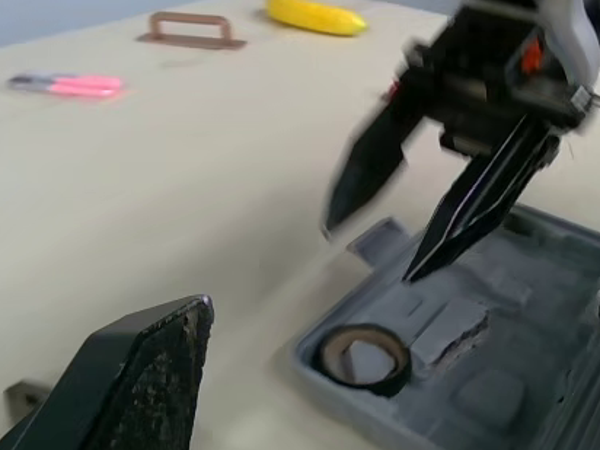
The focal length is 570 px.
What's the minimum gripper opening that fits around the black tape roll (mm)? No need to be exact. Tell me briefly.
44 mm wide.

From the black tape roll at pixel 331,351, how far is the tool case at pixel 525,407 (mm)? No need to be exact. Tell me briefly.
About 90 mm apart.

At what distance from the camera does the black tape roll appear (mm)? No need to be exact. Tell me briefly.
Estimated at 266 mm.

